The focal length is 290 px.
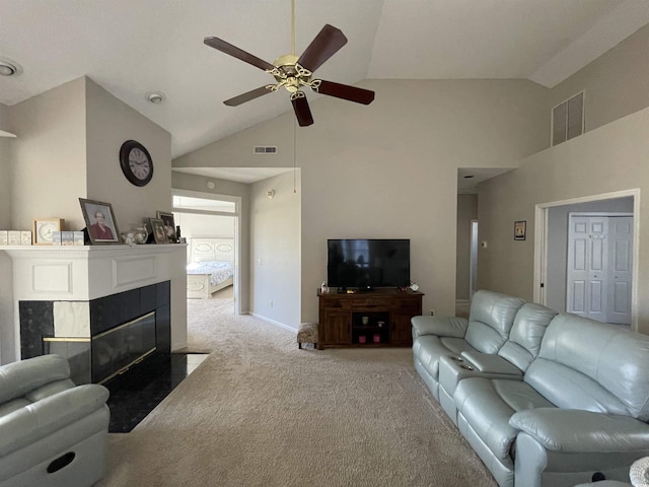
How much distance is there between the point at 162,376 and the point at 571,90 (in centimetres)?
666

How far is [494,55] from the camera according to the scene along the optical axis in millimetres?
3916

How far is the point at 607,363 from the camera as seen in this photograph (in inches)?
67.3

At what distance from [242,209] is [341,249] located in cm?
244

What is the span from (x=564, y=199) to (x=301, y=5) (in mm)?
3905

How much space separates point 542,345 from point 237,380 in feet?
9.38

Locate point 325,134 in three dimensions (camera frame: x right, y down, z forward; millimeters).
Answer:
(8, -1712, 4520)

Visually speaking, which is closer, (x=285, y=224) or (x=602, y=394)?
(x=602, y=394)

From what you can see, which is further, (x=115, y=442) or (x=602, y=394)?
(x=115, y=442)

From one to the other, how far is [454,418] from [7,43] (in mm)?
4410

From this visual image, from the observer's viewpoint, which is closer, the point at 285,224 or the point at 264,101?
the point at 264,101

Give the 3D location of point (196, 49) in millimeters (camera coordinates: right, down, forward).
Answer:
(-1195, -1809, 2682)

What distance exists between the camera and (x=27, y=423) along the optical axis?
1482 mm

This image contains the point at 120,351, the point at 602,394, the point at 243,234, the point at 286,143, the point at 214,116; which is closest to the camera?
the point at 602,394

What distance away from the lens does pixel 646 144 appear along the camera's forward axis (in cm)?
281

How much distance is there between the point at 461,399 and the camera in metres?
2.04

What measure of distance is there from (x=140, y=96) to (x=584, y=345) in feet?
14.5

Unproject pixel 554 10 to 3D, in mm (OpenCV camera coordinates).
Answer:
(2513, -2546, 3148)

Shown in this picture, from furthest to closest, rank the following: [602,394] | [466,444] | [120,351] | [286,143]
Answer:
[286,143] > [120,351] > [466,444] > [602,394]

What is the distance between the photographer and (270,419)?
2455mm

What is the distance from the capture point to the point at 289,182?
4.81m

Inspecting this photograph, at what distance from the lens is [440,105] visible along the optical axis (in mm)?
4527

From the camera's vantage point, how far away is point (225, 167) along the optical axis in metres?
4.57
